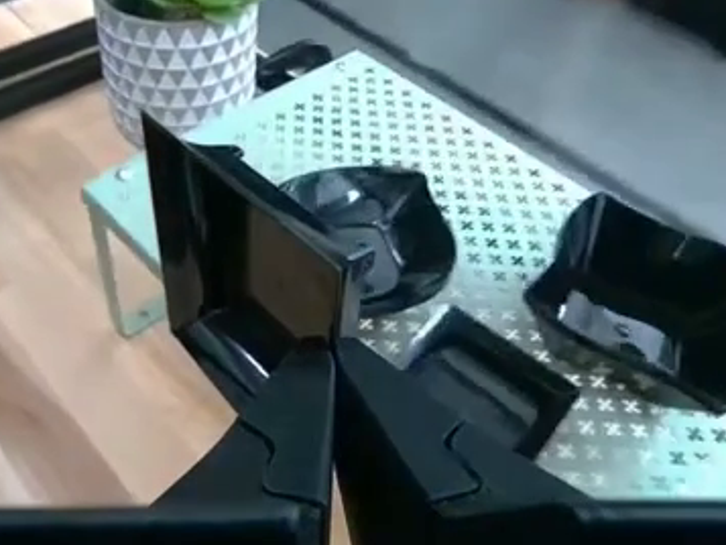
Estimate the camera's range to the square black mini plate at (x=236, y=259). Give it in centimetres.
12.6 centimetres
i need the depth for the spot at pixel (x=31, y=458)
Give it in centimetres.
36.8 centimetres
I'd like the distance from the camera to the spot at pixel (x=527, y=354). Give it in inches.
11.1 inches
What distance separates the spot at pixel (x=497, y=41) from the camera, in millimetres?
2365 millimetres
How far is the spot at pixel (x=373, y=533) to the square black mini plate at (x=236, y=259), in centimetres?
6.3 centimetres
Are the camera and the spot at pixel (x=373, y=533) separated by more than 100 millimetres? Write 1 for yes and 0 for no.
0
